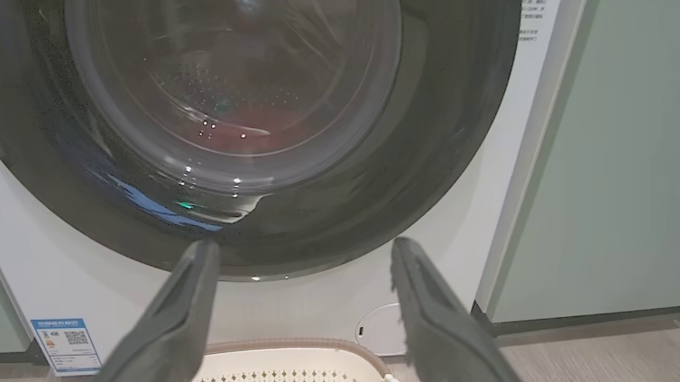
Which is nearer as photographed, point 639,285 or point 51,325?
point 51,325

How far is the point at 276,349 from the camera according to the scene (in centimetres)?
54.0

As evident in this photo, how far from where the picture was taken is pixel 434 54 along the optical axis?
0.410 meters

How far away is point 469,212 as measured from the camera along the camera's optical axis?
539 mm

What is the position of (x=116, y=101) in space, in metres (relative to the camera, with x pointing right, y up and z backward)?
(-0.225, 0.090, -0.434)

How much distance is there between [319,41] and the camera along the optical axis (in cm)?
43.0

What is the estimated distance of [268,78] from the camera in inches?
17.58

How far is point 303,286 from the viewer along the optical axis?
22.44 inches

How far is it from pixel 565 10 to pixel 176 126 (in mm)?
402

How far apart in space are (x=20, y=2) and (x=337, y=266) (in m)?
0.388

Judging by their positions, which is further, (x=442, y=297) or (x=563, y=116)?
(x=563, y=116)

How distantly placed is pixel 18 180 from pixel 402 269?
44.8cm

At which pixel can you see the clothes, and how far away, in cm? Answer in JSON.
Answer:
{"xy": [246, 129], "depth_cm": 47.4}

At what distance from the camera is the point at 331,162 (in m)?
0.480

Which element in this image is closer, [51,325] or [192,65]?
[192,65]

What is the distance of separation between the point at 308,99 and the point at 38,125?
256 millimetres

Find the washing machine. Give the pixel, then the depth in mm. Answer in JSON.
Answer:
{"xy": [13, 247], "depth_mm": 485}

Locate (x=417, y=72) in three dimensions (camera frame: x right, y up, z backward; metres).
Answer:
(0.070, 0.110, -0.418)

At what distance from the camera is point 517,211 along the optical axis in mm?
566
